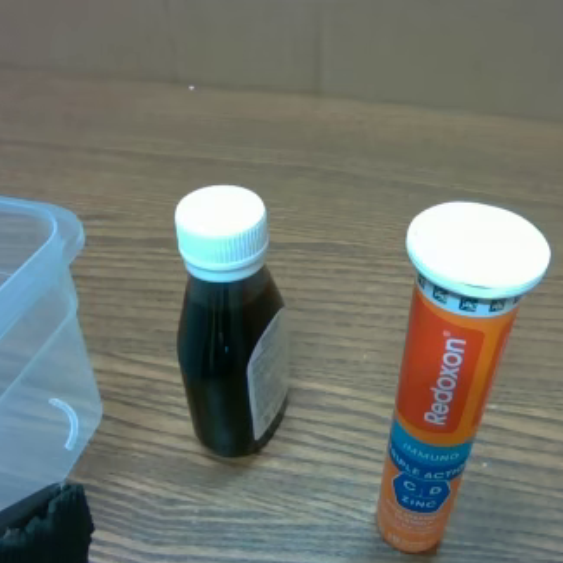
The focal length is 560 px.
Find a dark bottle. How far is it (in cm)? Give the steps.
Position in the image: (232, 336)
Endpoints: (180, 321), (284, 320)
Span in the image = sqrt((284 - 180)**2 + (321 - 320)**2) = 104 px
Actual span ~ 3.9 cm
Distance from the camera = focal length * actual span / span in the image = 560 * 3.9 / 104 = 21.0 cm
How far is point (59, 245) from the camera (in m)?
0.18
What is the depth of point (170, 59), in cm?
56.6
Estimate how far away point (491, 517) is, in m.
0.23
